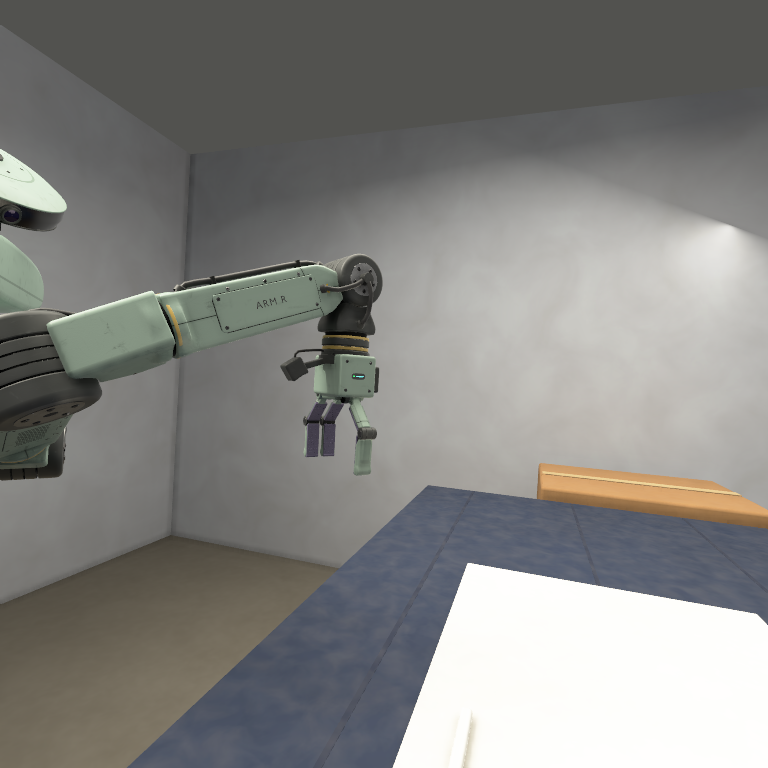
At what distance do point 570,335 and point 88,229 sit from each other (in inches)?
100.49

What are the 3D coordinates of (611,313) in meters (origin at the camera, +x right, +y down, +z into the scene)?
(1.122, -0.348, 2.254)

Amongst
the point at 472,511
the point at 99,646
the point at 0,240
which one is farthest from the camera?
the point at 99,646

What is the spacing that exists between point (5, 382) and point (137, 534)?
9.349 feet

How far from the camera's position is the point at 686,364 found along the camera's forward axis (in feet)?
7.06

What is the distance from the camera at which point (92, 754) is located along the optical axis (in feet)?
4.32

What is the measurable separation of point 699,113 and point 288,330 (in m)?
2.37

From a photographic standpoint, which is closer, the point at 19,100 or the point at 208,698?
the point at 208,698

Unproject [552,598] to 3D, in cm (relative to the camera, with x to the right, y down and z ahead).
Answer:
(31.0, 39.5, 84.1)

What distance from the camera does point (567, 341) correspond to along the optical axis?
7.595 feet

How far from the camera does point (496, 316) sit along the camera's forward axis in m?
2.42

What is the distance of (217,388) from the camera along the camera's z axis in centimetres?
296.5

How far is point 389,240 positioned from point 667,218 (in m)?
1.39

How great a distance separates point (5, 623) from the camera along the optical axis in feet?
6.37

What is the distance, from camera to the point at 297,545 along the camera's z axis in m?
2.78

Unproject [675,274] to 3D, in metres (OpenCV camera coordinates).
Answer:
(1.384, -0.520, 2.170)

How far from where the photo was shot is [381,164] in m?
2.63

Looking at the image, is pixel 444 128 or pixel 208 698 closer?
pixel 208 698

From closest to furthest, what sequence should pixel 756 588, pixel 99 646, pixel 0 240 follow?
pixel 0 240, pixel 756 588, pixel 99 646

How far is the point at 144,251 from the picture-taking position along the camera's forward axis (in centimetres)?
273.5

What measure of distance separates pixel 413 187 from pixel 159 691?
2.57 meters

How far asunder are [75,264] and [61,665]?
181.3 cm

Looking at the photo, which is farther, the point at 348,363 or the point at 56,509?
the point at 56,509
